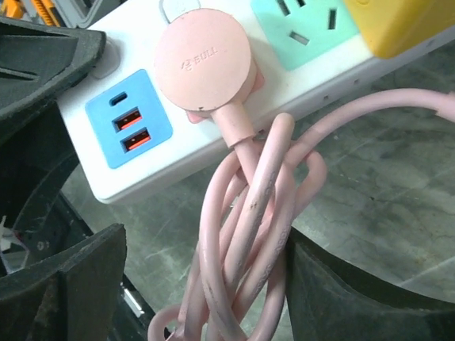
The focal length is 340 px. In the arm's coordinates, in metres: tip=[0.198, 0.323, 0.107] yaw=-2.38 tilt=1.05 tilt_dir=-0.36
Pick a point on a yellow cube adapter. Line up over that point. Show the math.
Yellow cube adapter: pixel (398, 23)
Where the gripper would land: (294, 221)
Error right in the picture ≈ 0.078 m
Error up in the picture ≈ 0.067 m
Picture right, in the arm's axes = (cos(yaw), sin(yaw)) = (cos(-2.38), sin(-2.38)) = (-0.724, -0.690)
Picture up, in the arm's axes = (-sin(yaw), cos(yaw)) = (0.690, -0.724)
Move = error right × picture right + error up × picture up = 0.078 × (-0.724, -0.690) + 0.067 × (0.690, -0.724) = (-0.010, -0.102) m
Goal = tip + move = (0.198, 0.323) + (-0.010, -0.102) = (0.188, 0.221) m
Length of the move = √((-0.010)² + (-0.102)²) = 0.102 m
Lined up to begin with (within 0.02 m)? 0.102 ≥ 0.02, so no
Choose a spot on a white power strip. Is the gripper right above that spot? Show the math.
White power strip: pixel (128, 176)
Where the gripper would land: (294, 221)
Error right in the picture ≈ -0.024 m
Error up in the picture ≈ 0.024 m
Picture right, in the arm's axes = (cos(yaw), sin(yaw)) = (cos(-2.38), sin(-2.38)) = (-0.724, -0.690)
Picture up, in the arm's axes = (-sin(yaw), cos(yaw)) = (0.690, -0.724)
Move = error right × picture right + error up × picture up = -0.024 × (-0.724, -0.690) + 0.024 × (0.690, -0.724) = (0.034, -0.001) m
Goal = tip + move = (0.198, 0.323) + (0.034, -0.001) = (0.232, 0.322) m
Length of the move = √(0.034² + (-0.001)²) = 0.034 m
Lined up (within 0.02 m)? 0.034 ≥ 0.02, so no
